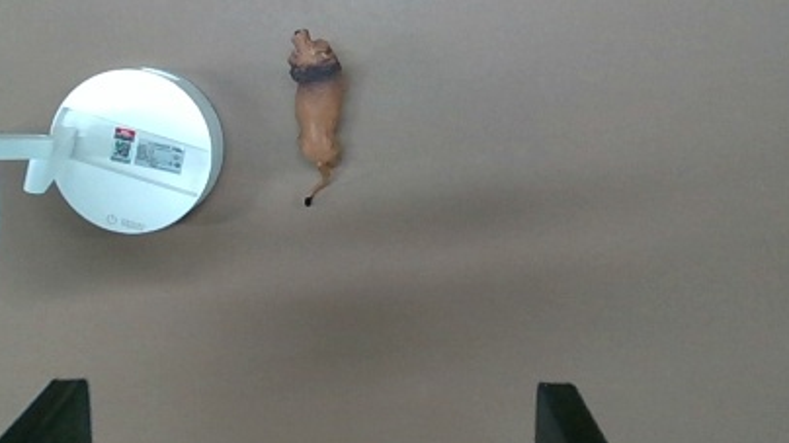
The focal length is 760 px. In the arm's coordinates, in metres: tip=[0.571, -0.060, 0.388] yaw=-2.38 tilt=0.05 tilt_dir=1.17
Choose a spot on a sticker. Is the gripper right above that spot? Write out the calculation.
Sticker: at (125, 135)
Where the gripper would land: (375, 139)
Offset right in the picture ≈ -0.175 m
Offset up in the picture ≈ 0.011 m
Picture right, in the arm's axes = (cos(yaw), sin(yaw)) = (cos(-2.38), sin(-2.38)) = (-0.724, -0.690)
Picture up, in the arm's axes = (-sin(yaw), cos(yaw)) = (0.690, -0.724)
Move = offset right × picture right + offset up × picture up = -0.175 × (-0.724, -0.690) + 0.011 × (0.690, -0.724) = (0.134, 0.113) m
Target = tip + move = (0.571, -0.060) + (0.134, 0.113) = (0.705, 0.053) m
Distance to move = √(0.134² + 0.113²) = 0.175 m
Lined up (within 0.02 m)? 0.175 ≥ 0.02, so no
